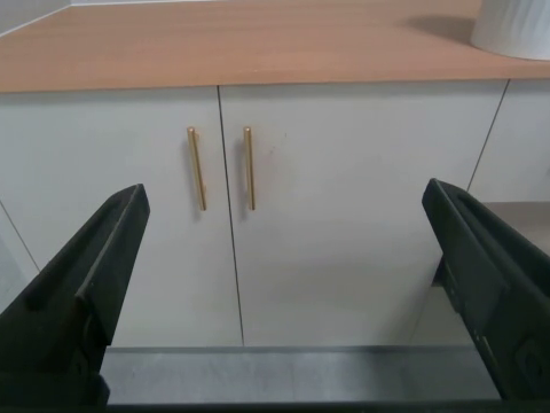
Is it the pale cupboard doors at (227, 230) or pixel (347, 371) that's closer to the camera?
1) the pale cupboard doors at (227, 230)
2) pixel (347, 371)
1) the pale cupboard doors at (227, 230)
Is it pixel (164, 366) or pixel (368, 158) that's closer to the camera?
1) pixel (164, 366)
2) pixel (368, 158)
2) pixel (368, 158)
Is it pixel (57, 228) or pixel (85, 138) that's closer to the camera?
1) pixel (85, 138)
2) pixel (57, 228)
1) pixel (85, 138)
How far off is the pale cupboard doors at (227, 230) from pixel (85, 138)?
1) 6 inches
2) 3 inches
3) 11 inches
3) 11 inches
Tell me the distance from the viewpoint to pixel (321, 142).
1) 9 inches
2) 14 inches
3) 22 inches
3) 22 inches
